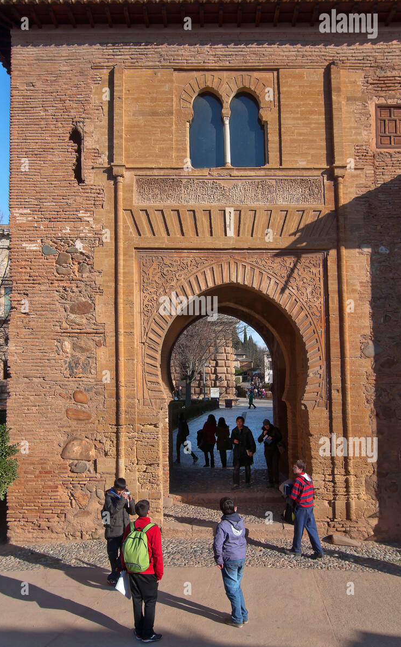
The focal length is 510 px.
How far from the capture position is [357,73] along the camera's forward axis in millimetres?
8613

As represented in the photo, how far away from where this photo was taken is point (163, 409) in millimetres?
8161

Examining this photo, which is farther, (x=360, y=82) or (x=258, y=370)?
(x=258, y=370)

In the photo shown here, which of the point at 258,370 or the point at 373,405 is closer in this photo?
the point at 373,405

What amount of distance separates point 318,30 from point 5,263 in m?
14.4

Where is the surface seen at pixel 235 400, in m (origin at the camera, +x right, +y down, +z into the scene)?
(2.66, 5.92, 38.82)

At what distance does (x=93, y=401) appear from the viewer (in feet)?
26.4

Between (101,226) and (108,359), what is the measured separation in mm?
2201

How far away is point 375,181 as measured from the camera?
8.44 m

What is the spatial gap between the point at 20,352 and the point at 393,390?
6.01 meters

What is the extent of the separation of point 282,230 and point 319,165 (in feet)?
4.12

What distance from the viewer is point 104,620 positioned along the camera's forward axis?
5.16m

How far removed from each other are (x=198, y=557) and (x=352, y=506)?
2.58m

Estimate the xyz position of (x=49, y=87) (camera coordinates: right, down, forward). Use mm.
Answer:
(-2561, -3979, 8556)

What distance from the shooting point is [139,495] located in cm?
795

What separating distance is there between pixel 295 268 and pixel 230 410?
25.7 meters

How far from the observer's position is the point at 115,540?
6071 millimetres

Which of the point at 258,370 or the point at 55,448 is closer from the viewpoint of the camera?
the point at 55,448

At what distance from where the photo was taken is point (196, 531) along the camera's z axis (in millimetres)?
7939

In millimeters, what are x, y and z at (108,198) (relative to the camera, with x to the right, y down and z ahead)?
(-1528, -2064, 8369)

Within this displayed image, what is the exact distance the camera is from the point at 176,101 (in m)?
8.60
